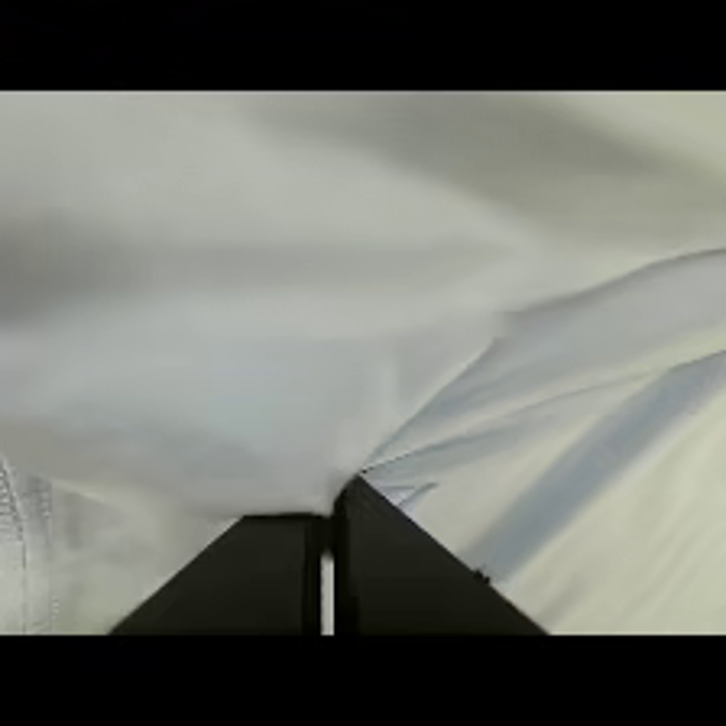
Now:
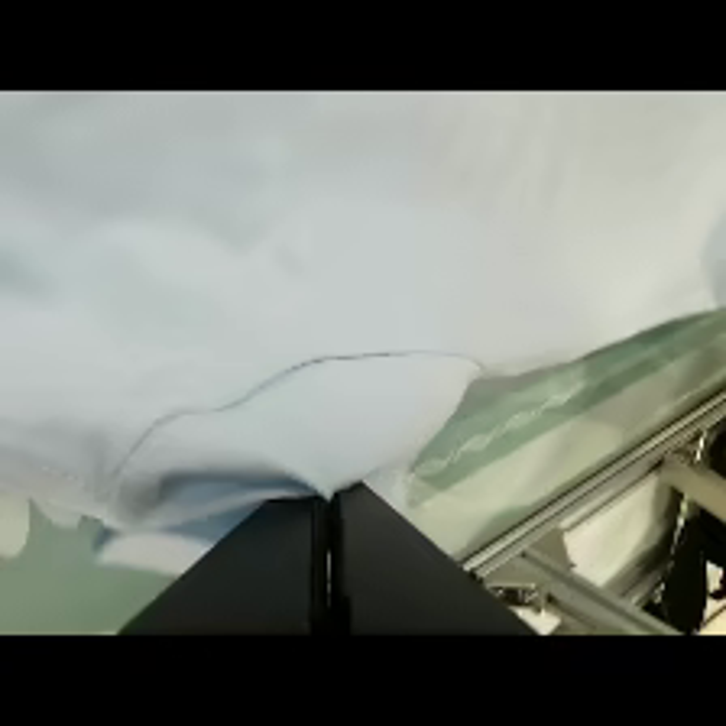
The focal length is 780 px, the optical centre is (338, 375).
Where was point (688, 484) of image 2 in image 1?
out of view
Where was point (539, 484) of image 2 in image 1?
out of view
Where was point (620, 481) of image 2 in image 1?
out of view
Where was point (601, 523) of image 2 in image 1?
out of view
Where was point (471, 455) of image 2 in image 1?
out of view
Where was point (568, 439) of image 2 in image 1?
out of view
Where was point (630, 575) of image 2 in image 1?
out of view
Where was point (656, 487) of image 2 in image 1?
out of view
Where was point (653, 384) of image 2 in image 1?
out of view
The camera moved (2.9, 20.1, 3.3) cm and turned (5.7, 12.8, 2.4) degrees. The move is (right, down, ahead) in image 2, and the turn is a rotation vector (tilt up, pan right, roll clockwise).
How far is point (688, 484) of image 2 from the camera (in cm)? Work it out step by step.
Same point in image 1: out of view, so can't triangulate
Depth ~ 55.5 cm
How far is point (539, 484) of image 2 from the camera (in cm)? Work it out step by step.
Same point in image 1: out of view, so can't triangulate
Depth ~ 45.9 cm
